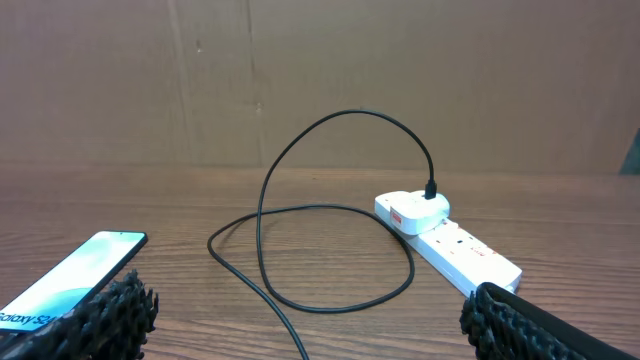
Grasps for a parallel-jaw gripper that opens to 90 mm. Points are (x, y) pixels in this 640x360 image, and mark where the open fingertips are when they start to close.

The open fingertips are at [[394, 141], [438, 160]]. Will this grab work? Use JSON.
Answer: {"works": true}

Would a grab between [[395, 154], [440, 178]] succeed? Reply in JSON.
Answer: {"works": false, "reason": "finger_hits_object"}

